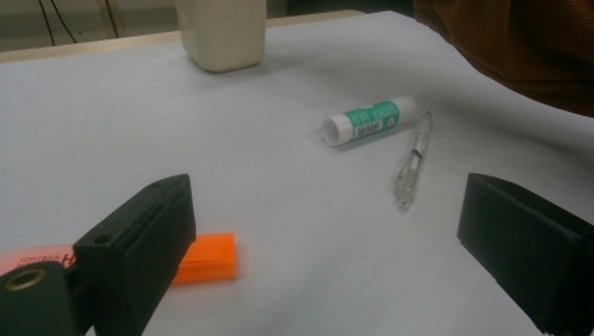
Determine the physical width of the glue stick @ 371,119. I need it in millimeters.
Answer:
24 millimeters
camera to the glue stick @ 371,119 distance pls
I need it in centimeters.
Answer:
26.6 centimeters
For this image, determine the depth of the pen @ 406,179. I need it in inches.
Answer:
9.1 inches
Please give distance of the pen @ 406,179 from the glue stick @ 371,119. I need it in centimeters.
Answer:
6.4 centimeters
